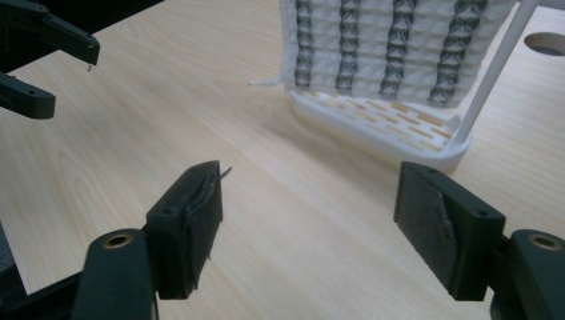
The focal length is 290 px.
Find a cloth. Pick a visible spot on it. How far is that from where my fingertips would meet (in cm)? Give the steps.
Where the fingertips would meet: at (304, 177), depth ≈ 11.2 cm
Cloth: at (373, 50), depth ≈ 20.0 cm
Forward = object depth - fingertip depth = 20.0 - 11.2 = 8.8 cm
Right of the fingertips ≈ 5.5 cm
Down from the fingertips ≈ -8.3 cm
Straight-line distance = √(forward² + right² + down²) = √(8.8² + 5.5² + (-8.3)²) = 13.3 cm
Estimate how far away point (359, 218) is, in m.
0.217
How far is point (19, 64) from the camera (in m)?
0.468
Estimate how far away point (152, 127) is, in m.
0.313
